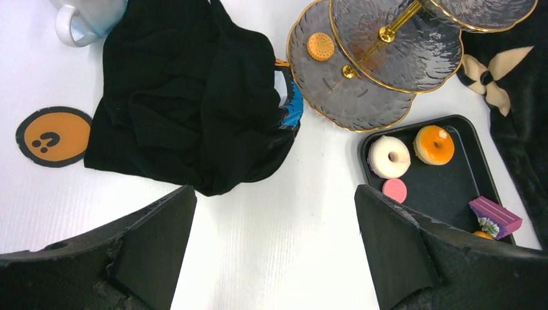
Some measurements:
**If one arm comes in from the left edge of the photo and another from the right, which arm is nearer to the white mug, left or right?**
left

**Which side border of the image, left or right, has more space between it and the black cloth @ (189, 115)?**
right

